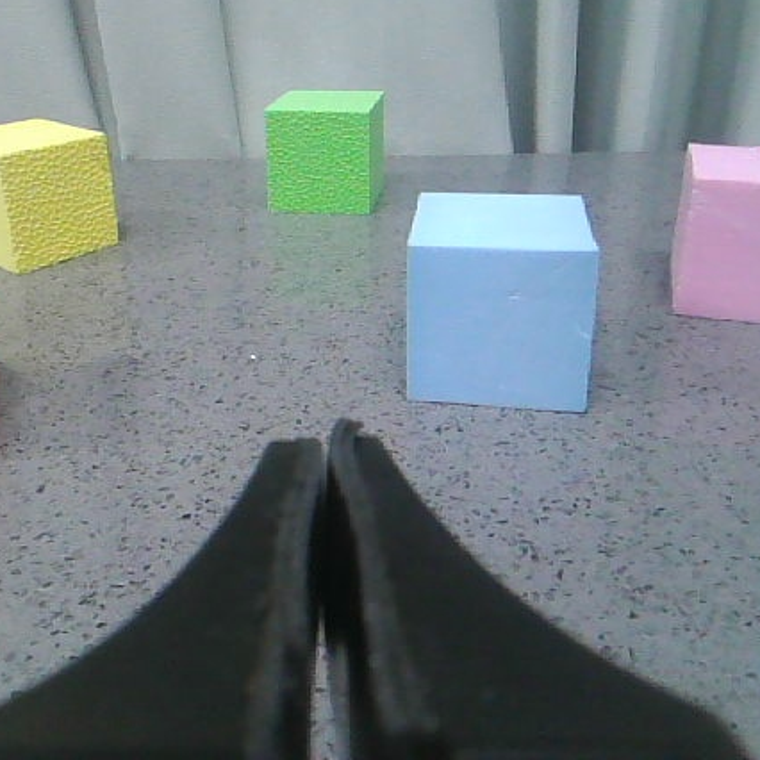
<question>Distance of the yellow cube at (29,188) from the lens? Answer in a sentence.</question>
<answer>It's about 42.6 centimeters away.</answer>
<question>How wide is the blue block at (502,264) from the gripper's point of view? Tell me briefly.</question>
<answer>6.1 centimeters wide.</answer>
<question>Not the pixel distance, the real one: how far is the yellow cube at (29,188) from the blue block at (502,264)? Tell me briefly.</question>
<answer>Roughly 24.9 centimeters.</answer>
